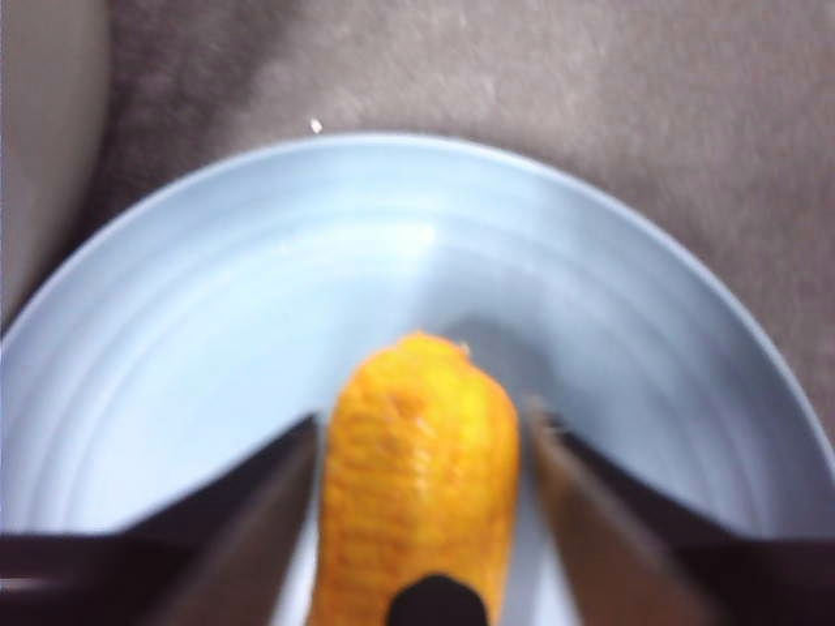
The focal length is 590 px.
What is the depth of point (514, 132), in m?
0.160
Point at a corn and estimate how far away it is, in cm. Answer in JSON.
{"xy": [418, 484], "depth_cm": 10.2}
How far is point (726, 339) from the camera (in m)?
0.124
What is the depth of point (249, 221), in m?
0.150
